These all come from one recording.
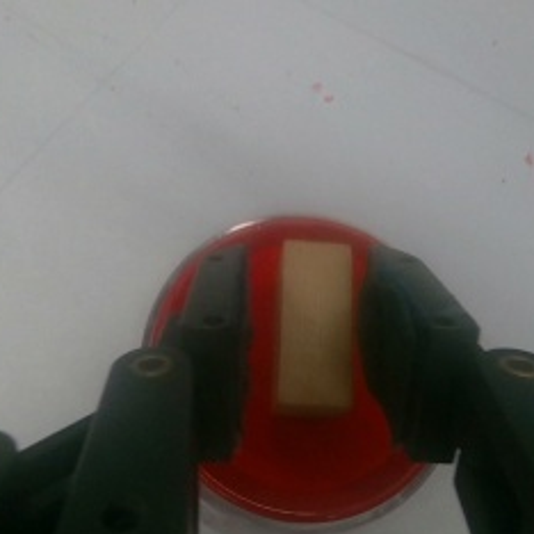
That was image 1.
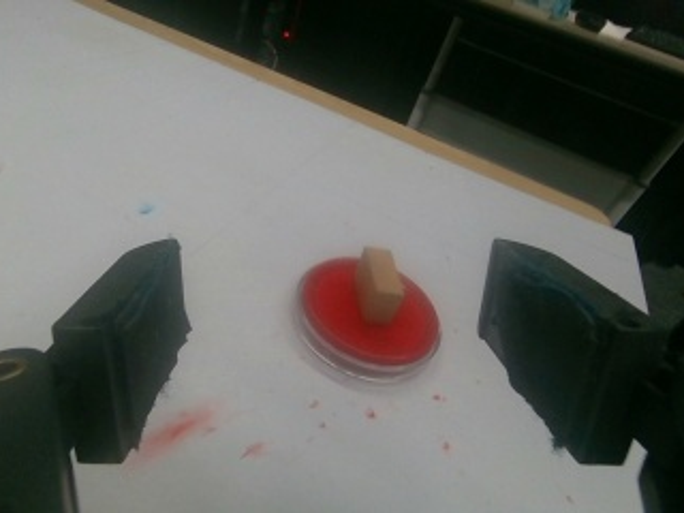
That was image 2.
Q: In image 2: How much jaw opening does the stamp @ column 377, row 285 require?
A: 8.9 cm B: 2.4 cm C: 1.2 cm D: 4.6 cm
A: B: 2.4 cm
